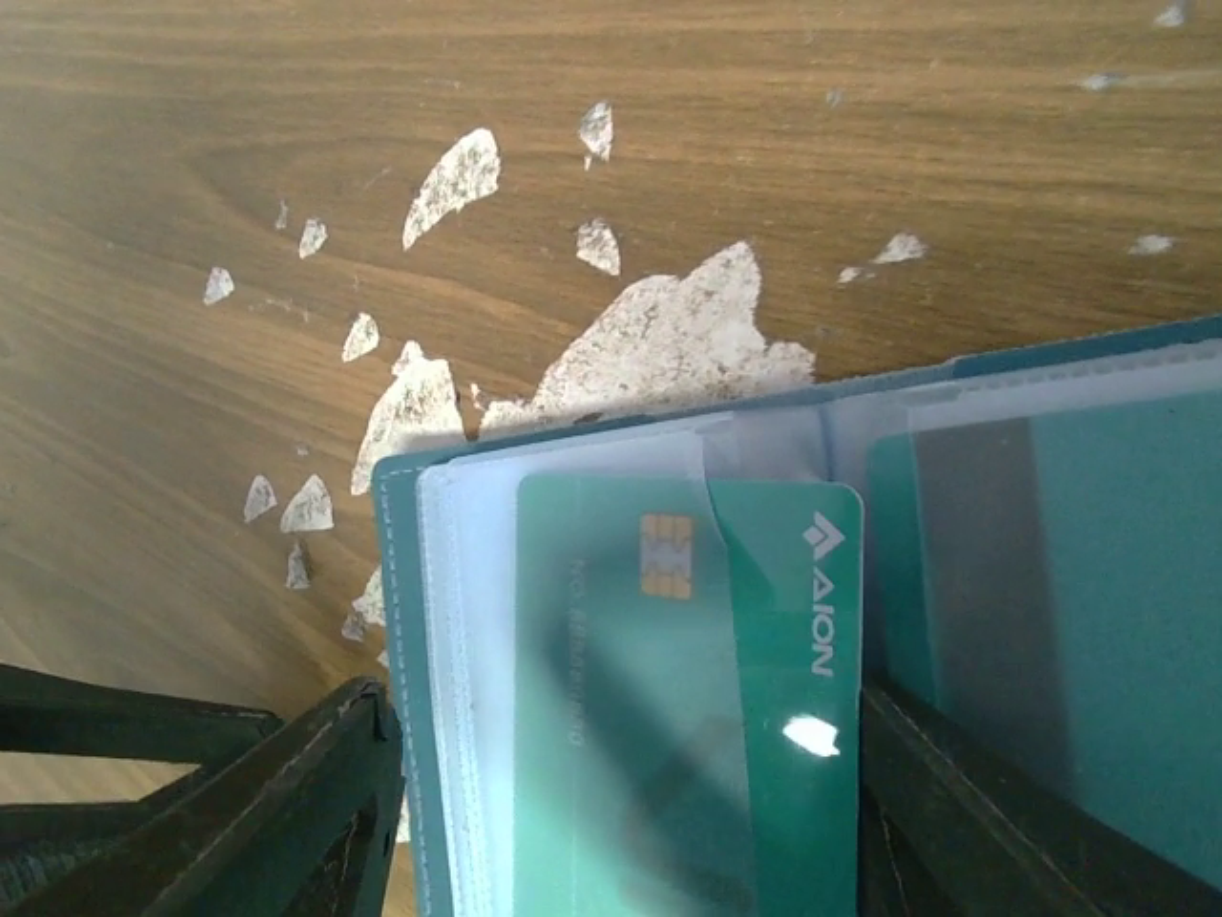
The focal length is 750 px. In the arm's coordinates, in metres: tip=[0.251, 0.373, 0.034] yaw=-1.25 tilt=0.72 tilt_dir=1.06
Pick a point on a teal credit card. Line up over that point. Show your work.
Teal credit card: at (690, 639)
Spot straight below the gripper: (640, 706)
Error right in the picture ≈ 0.008 m
Error up in the picture ≈ 0.010 m
Picture right, in the arm's axes = (cos(yaw), sin(yaw)) = (cos(-1.25), sin(-1.25)) = (0.315, -0.949)
Picture up, in the arm's axes = (-sin(yaw), cos(yaw)) = (0.949, 0.315)
Move = error right · picture right + error up · picture up = 0.008 · (0.315, -0.949) + 0.010 · (0.949, 0.315) = (0.012, -0.004) m
Target = tip + move = (0.251, 0.373) + (0.012, -0.004) = (0.263, 0.369) m
Distance to move = √(0.012² + (-0.004)²) = 0.013 m
Lined up already (within 0.02 m)? 0.013 < 0.02, so yes
